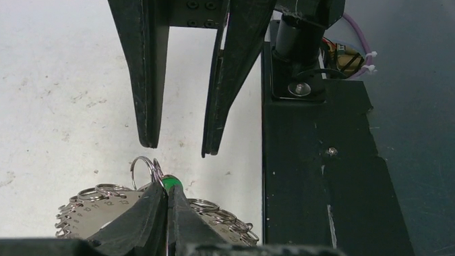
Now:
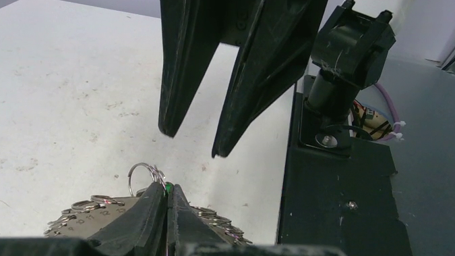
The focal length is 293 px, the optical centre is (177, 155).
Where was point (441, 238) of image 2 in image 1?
[420, 166]
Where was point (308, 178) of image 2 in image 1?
[286, 132]
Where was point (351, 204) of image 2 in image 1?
[331, 150]
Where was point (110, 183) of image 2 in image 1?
[91, 180]
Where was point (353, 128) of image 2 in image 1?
[325, 71]
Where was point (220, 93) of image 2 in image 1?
[186, 60]
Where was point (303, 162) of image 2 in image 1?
[279, 116]
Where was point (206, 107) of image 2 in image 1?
[174, 78]
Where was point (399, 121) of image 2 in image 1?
[370, 52]
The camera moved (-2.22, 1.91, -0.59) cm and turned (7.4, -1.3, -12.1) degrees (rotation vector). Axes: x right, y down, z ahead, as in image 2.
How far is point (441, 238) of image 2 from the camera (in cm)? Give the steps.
In image 1: (420, 166)
Lens distortion: too large to triangulate
Estimated depth: about 31.4 cm
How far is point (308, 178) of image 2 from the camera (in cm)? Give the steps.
In image 1: (286, 132)
Lens distortion: small
Without the rotation = (286, 132) rotated by (-7.4, 1.3, 12.1) degrees = (292, 194)
Parallax in x = 292 - 308 = -16 px
Pixels from centre = 292 - 177 = 115 px
Depth = (focal length * move right - pixels from centre * move ahead) / parallax = (293 * (-2.22) - 115 * (-0.59)) / (-16) = (-650.46 - (-67.85)) / (-16) = -582.61 / (-16) = 36.4 cm
